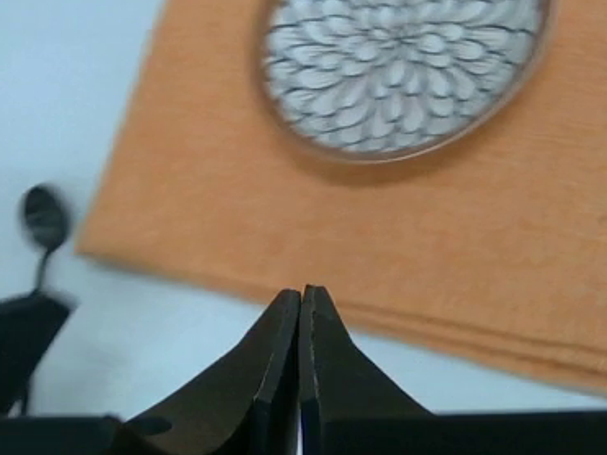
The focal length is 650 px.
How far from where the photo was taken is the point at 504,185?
0.373 meters

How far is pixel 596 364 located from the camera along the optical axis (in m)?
0.320

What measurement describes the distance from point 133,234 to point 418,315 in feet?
0.707

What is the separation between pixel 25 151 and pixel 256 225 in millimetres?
275

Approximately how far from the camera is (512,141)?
379 millimetres

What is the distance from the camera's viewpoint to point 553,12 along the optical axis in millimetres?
359

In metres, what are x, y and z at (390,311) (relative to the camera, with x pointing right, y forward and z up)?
(0.050, 0.372, -0.048)

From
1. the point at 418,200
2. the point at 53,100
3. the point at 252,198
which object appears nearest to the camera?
the point at 418,200

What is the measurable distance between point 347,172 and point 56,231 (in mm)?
251

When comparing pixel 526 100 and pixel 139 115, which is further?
pixel 139 115

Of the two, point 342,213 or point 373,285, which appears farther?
point 342,213

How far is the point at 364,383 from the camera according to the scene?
8.9cm

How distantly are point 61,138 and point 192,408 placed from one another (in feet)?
1.774

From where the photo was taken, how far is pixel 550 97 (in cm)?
37.9

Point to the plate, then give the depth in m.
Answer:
[408,20], 0.436 m

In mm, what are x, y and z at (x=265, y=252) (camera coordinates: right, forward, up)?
(-24, 425, -16)

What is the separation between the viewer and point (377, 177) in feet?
1.352

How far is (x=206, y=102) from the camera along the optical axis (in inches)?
19.40
